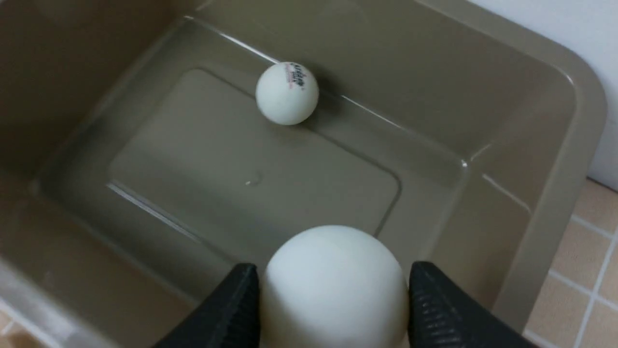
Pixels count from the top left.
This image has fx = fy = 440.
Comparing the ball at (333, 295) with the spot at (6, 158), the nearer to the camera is the ball at (333, 295).
